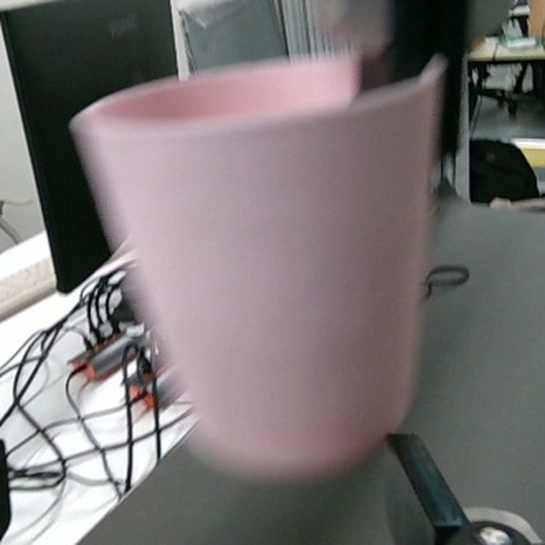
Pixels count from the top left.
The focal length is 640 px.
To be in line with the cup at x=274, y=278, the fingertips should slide 19 mm right.
